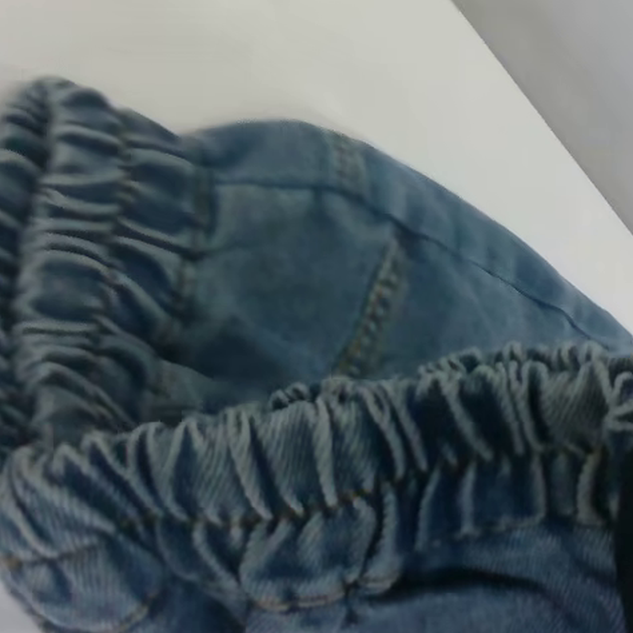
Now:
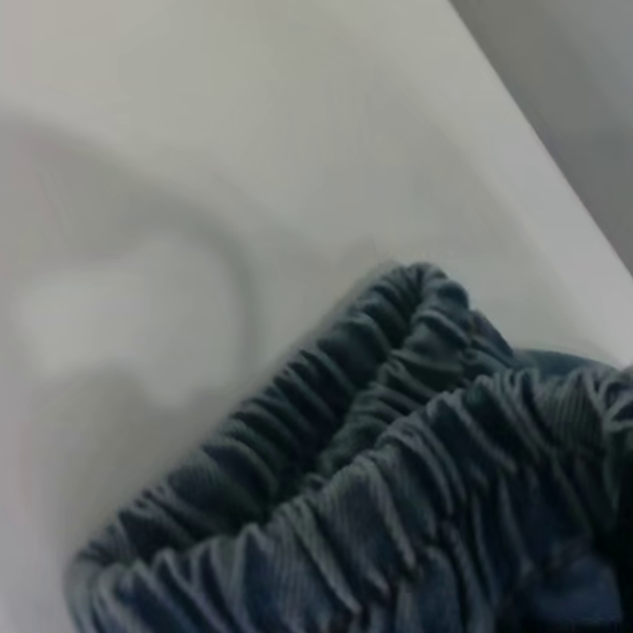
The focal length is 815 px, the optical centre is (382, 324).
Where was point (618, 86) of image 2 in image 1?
out of view
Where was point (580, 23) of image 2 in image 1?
out of view
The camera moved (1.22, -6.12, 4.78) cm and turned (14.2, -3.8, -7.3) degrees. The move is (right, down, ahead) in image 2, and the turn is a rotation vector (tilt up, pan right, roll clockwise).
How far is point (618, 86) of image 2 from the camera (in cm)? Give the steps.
In image 1: out of view, so can't triangulate
Estimated depth ≈ 35.6 cm
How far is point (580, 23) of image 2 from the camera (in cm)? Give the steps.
In image 1: out of view, so can't triangulate
Estimated depth ≈ 34.9 cm
